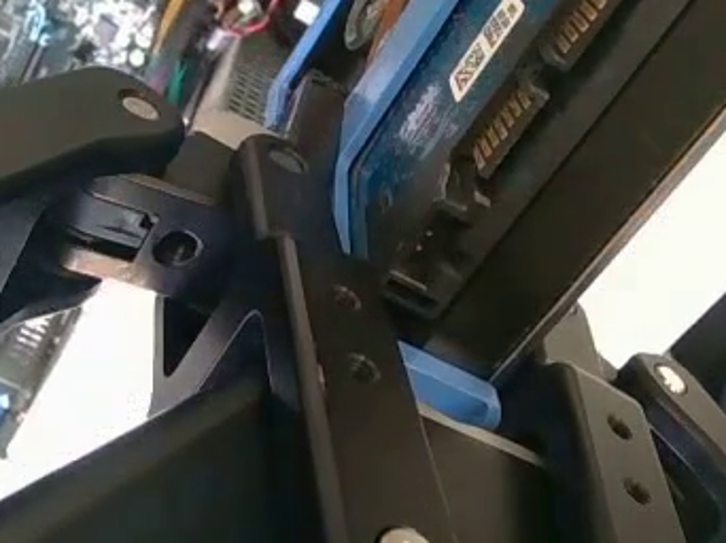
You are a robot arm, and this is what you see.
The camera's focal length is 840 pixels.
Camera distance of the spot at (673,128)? That's 9.1 cm.
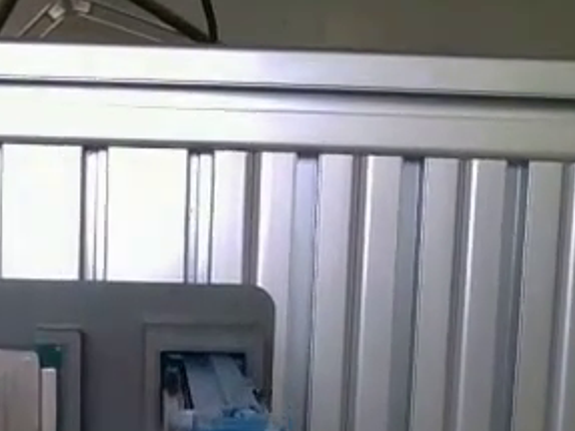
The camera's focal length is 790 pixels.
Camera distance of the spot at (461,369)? That's 31.0 cm.
